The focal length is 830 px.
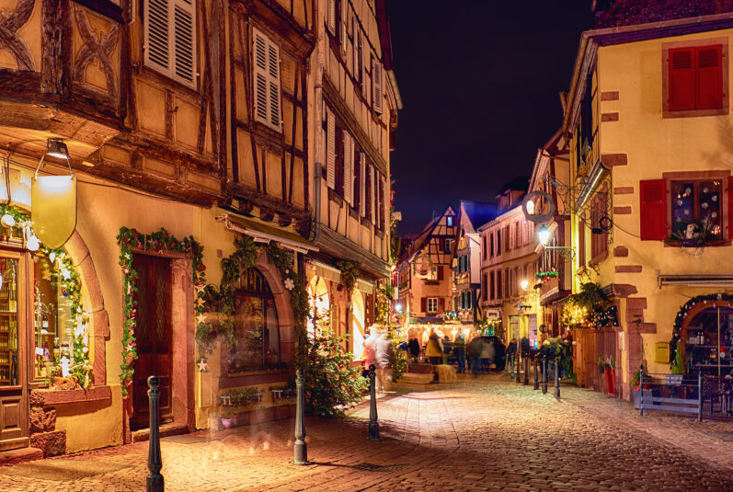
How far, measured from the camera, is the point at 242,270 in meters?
13.6

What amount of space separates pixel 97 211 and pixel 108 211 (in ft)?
0.72

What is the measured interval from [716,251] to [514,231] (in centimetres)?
2952

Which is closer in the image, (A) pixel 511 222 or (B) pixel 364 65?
(B) pixel 364 65

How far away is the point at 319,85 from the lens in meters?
16.5

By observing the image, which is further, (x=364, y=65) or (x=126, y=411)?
(x=364, y=65)

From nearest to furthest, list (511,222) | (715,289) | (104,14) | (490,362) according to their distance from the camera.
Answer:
1. (104,14)
2. (715,289)
3. (490,362)
4. (511,222)

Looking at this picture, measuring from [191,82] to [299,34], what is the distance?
14.0 feet

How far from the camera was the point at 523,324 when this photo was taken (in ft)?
154

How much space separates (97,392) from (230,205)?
393 centimetres

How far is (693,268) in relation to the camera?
62.4 ft

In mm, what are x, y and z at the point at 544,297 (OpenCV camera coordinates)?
(7853, 2275, 36523)

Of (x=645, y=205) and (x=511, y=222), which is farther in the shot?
(x=511, y=222)

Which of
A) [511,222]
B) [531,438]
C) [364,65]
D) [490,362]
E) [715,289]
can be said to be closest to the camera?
[531,438]

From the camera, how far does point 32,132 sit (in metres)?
8.88

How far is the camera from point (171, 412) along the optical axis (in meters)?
12.0

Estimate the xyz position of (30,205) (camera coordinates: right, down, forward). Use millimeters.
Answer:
(-3841, -465, 9507)

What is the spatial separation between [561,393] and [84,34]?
16.0 meters

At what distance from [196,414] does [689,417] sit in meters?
9.12

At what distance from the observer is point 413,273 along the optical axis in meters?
77.0

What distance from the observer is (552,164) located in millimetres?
32145

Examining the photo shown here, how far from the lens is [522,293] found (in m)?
46.3

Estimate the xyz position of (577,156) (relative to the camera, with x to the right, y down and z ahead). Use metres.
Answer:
(7.07, -3.00, 27.59)
